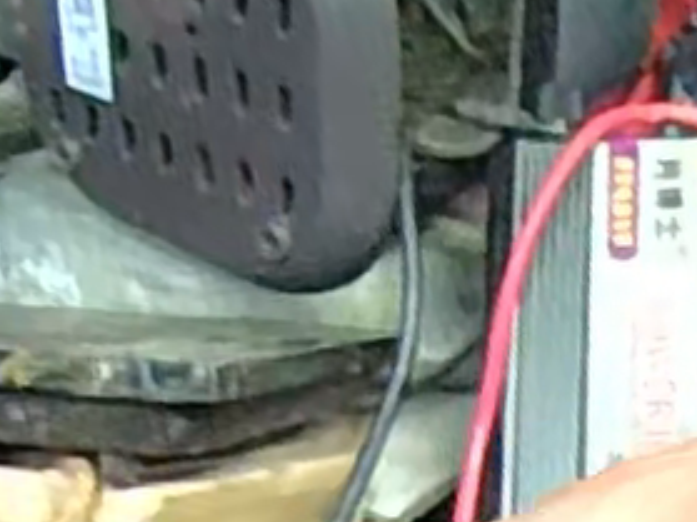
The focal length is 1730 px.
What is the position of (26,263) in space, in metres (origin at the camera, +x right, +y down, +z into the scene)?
(-0.194, 0.001, 1.069)

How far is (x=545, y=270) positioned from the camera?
0.908 metres

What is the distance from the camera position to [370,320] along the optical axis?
1.040m

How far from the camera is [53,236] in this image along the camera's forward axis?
1073 millimetres

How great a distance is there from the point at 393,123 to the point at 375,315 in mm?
168

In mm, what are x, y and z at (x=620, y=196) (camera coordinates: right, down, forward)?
(146, -35, 925)

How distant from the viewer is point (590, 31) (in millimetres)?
1069

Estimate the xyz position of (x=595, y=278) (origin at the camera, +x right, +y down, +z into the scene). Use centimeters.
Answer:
(13.1, 0.9, 91.4)

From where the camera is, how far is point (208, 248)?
3.181ft

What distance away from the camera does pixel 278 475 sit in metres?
0.866

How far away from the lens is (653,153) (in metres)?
0.925

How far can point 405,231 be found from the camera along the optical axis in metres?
0.925

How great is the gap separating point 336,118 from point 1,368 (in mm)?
228

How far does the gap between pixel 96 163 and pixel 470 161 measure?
0.222 m

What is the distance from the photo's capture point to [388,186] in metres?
0.919
